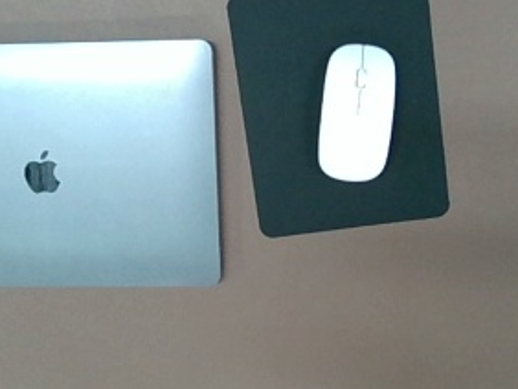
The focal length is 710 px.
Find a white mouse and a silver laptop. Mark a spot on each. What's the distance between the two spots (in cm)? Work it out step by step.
White mouse: at (360, 72), depth ~ 56.8 cm
Silver laptop: at (33, 164), depth ~ 60.9 cm
Offset across the image ~ 28.5 cm
Depth offset = 60.9 - 56.8 = 4.1 cm
Total distance = sqrt(offset across the image**2 + depth offset**2) = sqrt(28.5**2 + 4.1**2) = 28.8 cm
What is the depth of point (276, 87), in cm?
59.7
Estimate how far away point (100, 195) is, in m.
0.61
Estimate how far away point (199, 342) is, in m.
0.64
